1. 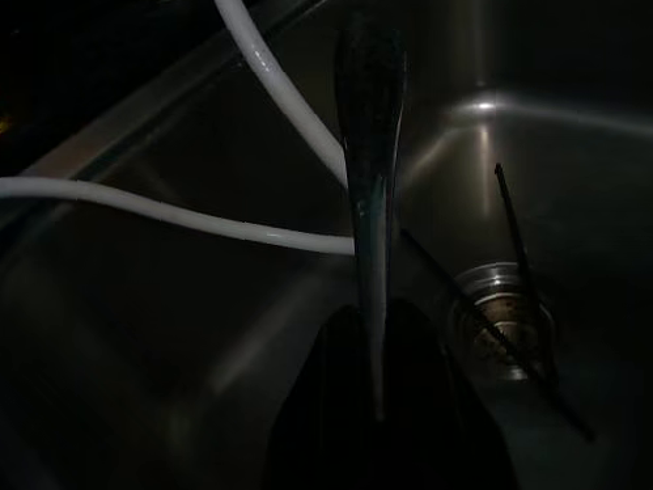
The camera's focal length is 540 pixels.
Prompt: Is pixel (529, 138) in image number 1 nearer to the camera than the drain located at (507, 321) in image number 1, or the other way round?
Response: drain located at (507, 321) in image number 1

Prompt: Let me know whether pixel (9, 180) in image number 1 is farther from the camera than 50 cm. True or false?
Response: False

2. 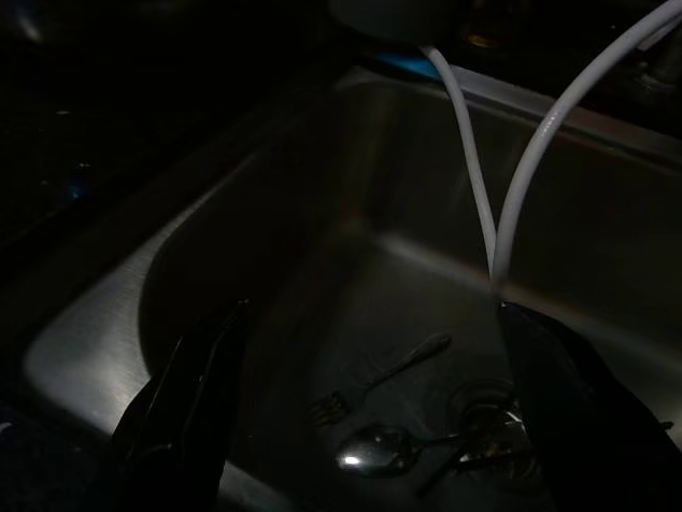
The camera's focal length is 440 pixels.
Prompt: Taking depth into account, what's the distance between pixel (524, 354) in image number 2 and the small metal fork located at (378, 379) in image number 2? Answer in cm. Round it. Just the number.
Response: 33

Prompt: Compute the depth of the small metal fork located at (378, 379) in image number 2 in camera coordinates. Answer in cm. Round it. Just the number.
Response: 41

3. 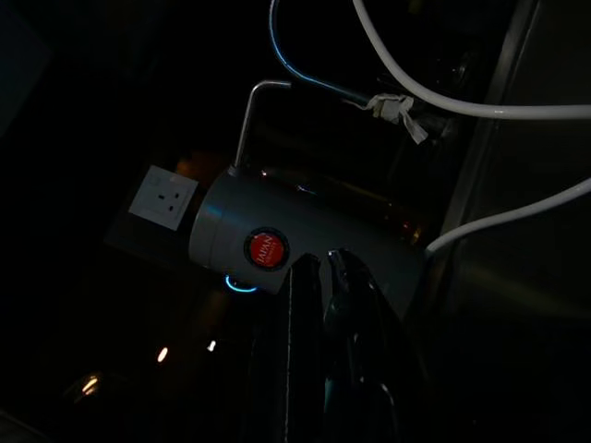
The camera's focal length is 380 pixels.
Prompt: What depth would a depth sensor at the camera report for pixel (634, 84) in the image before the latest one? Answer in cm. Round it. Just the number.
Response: 38

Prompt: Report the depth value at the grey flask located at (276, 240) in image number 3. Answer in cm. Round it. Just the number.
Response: 39

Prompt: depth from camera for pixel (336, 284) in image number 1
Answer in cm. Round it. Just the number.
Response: 44

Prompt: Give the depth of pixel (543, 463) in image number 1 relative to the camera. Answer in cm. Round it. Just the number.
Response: 33

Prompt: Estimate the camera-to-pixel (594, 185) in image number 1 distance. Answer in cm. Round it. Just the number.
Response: 45

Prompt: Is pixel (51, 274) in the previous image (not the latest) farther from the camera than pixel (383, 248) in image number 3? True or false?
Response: False

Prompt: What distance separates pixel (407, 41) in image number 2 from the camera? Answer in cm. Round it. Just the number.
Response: 36

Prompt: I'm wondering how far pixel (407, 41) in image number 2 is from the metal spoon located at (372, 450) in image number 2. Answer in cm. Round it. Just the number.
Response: 35

